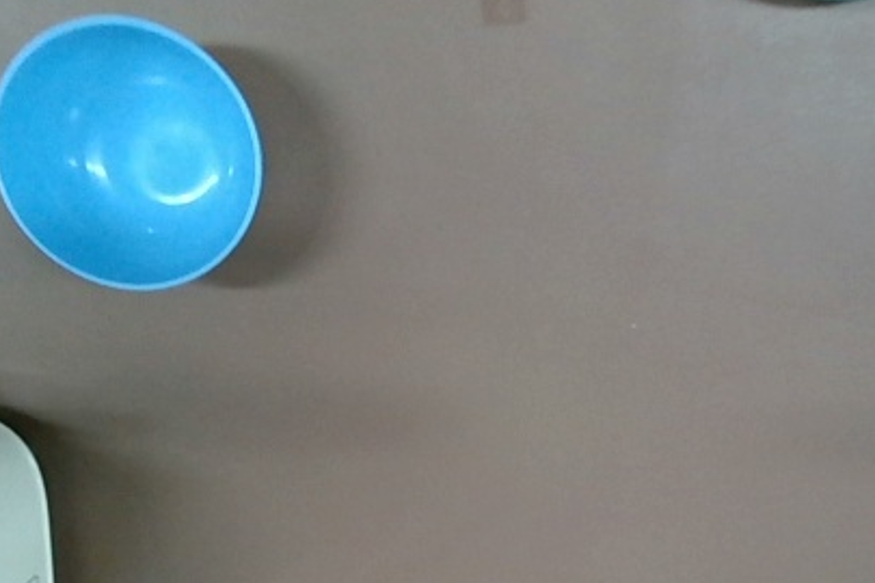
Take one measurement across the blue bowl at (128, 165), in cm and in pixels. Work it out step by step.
Physical span ≈ 13.4 cm
Opposite edges: (23, 50), (226, 253)
Span in the image = √((226 − 23)² + (253 − 50)²) = 287 px
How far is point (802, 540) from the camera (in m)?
0.544
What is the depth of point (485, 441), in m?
0.519
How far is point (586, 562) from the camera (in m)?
0.543
